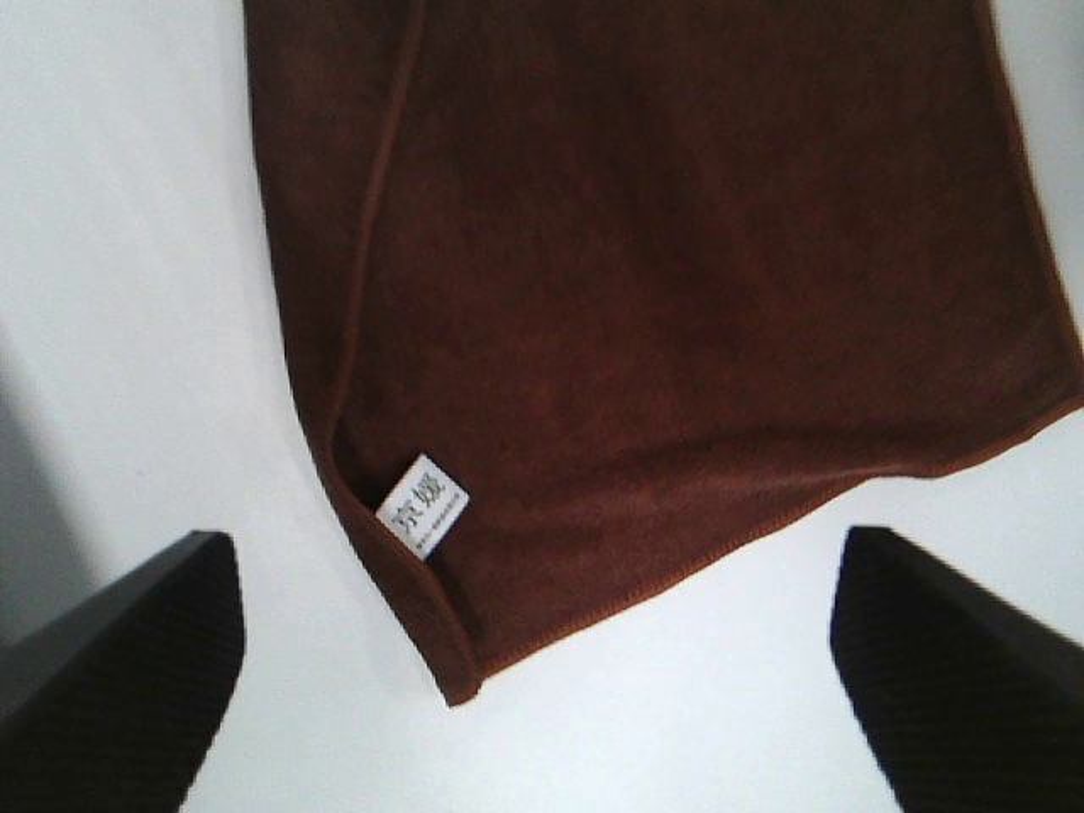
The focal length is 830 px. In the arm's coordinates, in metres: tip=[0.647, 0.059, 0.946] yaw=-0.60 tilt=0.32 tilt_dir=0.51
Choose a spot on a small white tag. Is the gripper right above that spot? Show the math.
Small white tag: at (424, 507)
Going straight down, the gripper lands at: (451, 407)
Error right in the image ≈ -0.011 m
Error up in the image ≈ -0.039 m
Image right, in the arm's axes = (cos(yaw), sin(yaw)) = (cos(-0.60), sin(-0.60)) = (0.825, -0.565)
Image up, in the arm's axes = (-sin(yaw), cos(yaw)) = (0.565, 0.825)
Move = error right · image right + error up · image up = -0.011 · (0.825, -0.565) + (-0.039) · (0.565, 0.825) = (-0.031, -0.026) m
New position = tip + move = (0.647, 0.059) + (-0.031, -0.026) = (0.616, 0.033) m
Length of the move = √((-0.031)² + (-0.026)²) = 0.040 m
Lined up (within 0.02 m)? 0.040 ≥ 0.02, so no
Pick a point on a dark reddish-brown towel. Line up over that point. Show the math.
Dark reddish-brown towel: at (680, 270)
Going straight down, the gripper lands at: (451, 407)
Error right in the image ≈ 0.092 m
Error up in the image ≈ 0.055 m
Image right, in the arm's axes = (cos(yaw), sin(yaw)) = (cos(-0.60), sin(-0.60)) = (0.825, -0.565)
Image up, in the arm's axes = (-sin(yaw), cos(yaw)) = (0.565, 0.825)
Move = error right · image right + error up · image up = 0.092 · (0.825, -0.565) + 0.055 · (0.565, 0.825) = (0.107, -0.007) m
New position = tip + move = (0.647, 0.059) + (0.107, -0.007) = (0.754, 0.052) m
Length of the move = √(0.107² + (-0.007)²) = 0.107 m
Lined up already (within 0.02 m)? 0.107 ≥ 0.02, so no
